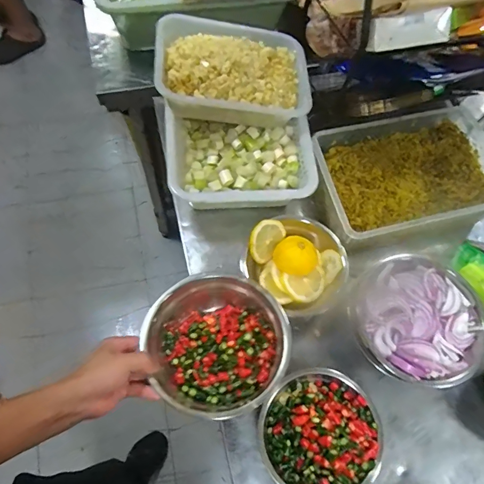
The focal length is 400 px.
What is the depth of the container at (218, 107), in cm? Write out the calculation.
Edge pixels: (154, 63), (309, 80)
Real size ~ 26.2 cm
Apparent size = sqrt((309 - 154)**2 + (80 - 63)**2) = 156 px
Depth = focal length * real size / apparent size = 400 * 26.2 / 156 = 67.2 cm
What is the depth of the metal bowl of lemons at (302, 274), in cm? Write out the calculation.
Edge pixels: (243, 265), (348, 265)
Real size ~ 16.9 cm
Apparent size = 348 - 243 = 105 px
Depth = focal length * real size / apparent size = 400 * 16.9 / 105 = 64.4 cm
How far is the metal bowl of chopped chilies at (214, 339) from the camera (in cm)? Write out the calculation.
Edge pixels: (139, 348), (291, 348)
Real size ~ 20.6 cm
Apparent size = 291 - 139 = 152 px
Depth = focal length * real size / apparent size = 400 * 20.6 / 152 = 54.2 cm
